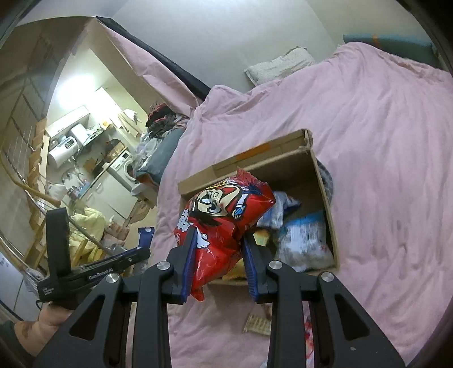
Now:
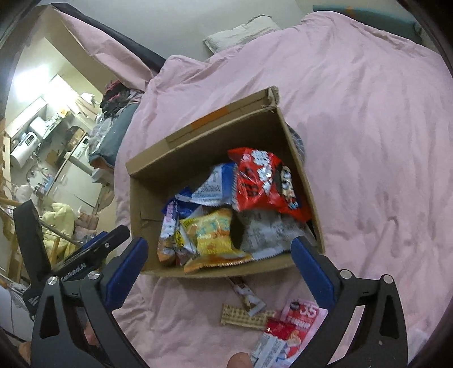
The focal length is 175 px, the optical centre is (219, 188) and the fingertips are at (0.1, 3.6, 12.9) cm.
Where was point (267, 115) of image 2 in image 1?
[302, 156]
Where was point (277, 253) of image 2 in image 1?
[302, 270]
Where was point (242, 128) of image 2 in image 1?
[281, 165]
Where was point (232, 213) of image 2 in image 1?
[269, 234]
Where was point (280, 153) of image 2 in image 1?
[311, 188]
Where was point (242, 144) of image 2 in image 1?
[280, 178]
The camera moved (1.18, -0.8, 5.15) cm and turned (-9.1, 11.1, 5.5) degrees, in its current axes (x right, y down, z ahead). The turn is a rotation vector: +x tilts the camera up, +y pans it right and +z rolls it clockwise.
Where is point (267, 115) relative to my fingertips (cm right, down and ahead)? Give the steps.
Match in image 1: (302, 156)
Lens distortion: small
Without the rotation = (302, 156) rotated by (9.1, -11.1, -5.5) degrees = (262, 123)
Disparity in y = 123 - 115 = 8 px, too small to triangulate
Depth ≈ 20.0 cm
Right of the camera ≈ 6.0 cm
Down from the camera ≈ -9.1 cm
Offset = (right, down, depth) - fingertips = (6.0, -9.1, 20.0) - (0.1, 3.6, 12.9) = (5.9, -12.7, 7.1) cm
Between the fingers? no
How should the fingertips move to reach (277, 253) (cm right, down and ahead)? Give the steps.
Match in image 1: (302, 270)
Lens distortion: too large to triangulate
Depth ≈ 21.1 cm
Right of the camera ≈ 7.7 cm
Down from the camera ≈ 8.6 cm
Offset = (right, down, depth) - fingertips = (7.7, 8.6, 21.1) - (0.1, 3.6, 12.9) = (7.6, 5.0, 8.2) cm
Between the fingers? no
